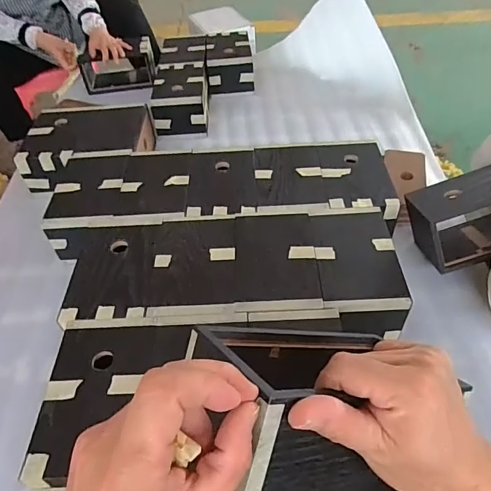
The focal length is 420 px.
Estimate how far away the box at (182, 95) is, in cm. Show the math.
Endpoints: (184, 66), (183, 134)
Actual span ≈ 19.5 cm
Apparent span = sqrt((184 - 183)^2 + (134 - 66)^2) = 68 px
Distance = focal length * actual span / apparent span = 420 * 19.5 / 68 = 120.4 cm
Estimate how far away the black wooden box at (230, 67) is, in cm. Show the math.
Endpoints: (231, 32), (230, 93)
Actual span ≈ 19.4 cm
Apparent span = sqrt((231 - 230)^2 + (93 - 32)^2) = 61 px
Distance = focal length * actual span / apparent span = 420 * 19.4 / 61 = 133.6 cm
